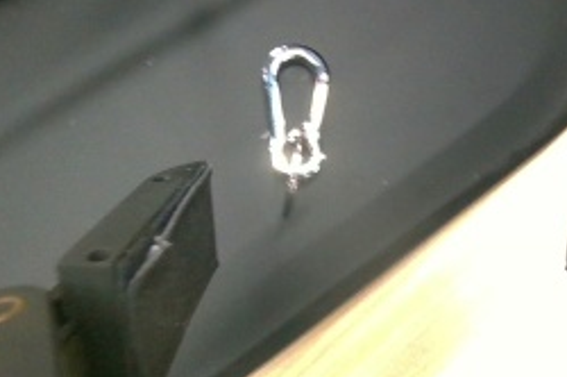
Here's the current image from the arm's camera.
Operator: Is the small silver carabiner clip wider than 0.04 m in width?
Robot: No
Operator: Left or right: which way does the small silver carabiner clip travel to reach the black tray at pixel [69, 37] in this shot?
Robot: Left
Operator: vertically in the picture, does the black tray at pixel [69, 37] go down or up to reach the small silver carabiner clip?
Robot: Down
